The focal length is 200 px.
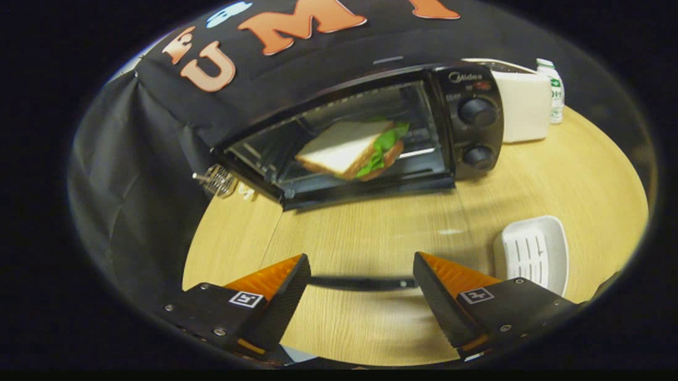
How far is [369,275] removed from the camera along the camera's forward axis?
0.773 ft

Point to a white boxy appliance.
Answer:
(525, 107)

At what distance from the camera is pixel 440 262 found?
0.117 m

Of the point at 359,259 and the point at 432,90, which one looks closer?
the point at 432,90

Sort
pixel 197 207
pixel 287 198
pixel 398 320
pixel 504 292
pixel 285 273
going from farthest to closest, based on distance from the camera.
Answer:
1. pixel 197 207
2. pixel 287 198
3. pixel 398 320
4. pixel 285 273
5. pixel 504 292

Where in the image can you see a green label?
[554, 92]

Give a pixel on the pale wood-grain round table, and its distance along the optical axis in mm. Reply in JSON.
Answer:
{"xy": [380, 230], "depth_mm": 271}

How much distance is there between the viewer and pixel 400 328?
0.168m

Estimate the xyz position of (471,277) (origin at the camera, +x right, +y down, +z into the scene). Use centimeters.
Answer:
(7.6, 6.0, 9.0)

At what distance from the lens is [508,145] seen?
241 millimetres

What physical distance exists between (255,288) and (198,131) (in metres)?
1.059

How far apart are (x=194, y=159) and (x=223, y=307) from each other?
1.059 meters

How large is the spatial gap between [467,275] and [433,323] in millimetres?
126

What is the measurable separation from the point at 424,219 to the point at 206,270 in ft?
1.801

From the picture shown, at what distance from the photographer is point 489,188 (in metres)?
0.221

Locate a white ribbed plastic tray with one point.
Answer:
(531, 252)

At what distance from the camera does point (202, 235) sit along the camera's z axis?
546 mm

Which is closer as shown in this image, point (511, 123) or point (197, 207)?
point (511, 123)

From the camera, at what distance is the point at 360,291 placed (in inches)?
8.73

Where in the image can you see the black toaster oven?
[355,138]

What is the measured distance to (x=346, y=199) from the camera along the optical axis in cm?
31.4

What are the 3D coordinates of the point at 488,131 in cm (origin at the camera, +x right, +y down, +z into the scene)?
(15.5, -7.3, 16.1)
